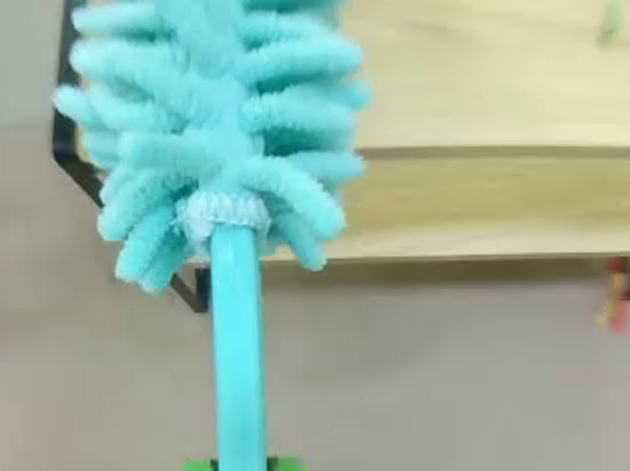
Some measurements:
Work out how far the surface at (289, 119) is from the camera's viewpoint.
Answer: Estimated at 0.139 m.
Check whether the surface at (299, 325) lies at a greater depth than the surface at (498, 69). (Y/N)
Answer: Y
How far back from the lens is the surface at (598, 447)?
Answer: That's 0.601 m.
